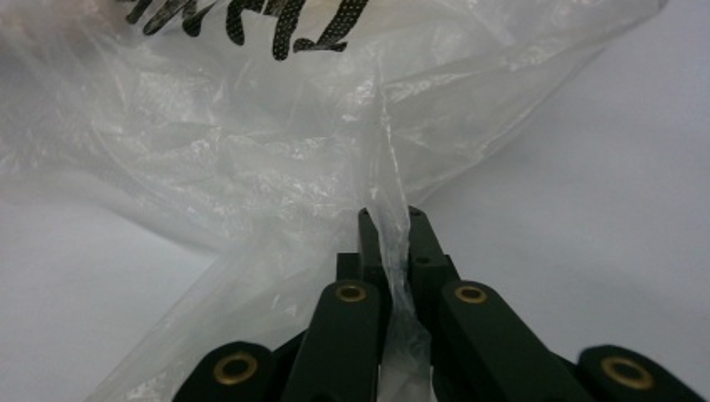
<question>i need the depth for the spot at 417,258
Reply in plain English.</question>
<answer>Looks like 8 cm.</answer>
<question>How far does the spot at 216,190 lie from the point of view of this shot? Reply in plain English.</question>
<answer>Its depth is about 18 cm.</answer>
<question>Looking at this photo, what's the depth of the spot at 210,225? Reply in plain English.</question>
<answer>Estimated at 17 cm.</answer>
